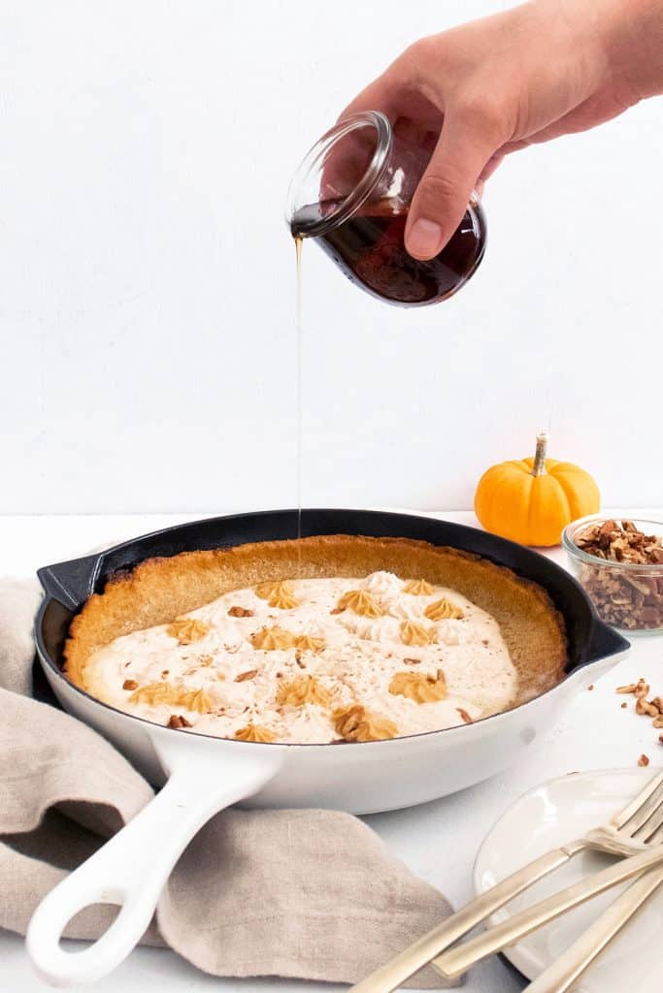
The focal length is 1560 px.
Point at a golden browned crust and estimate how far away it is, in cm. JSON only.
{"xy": [323, 559], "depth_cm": 83.7}
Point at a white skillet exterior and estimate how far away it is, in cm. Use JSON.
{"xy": [255, 784], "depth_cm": 60.2}
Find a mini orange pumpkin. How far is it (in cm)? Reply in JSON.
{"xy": [534, 497], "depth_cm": 95.8}
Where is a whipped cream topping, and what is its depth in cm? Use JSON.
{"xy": [314, 663], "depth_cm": 73.1}
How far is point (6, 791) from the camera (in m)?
0.618
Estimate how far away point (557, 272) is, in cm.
98.8
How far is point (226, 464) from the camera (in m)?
1.040
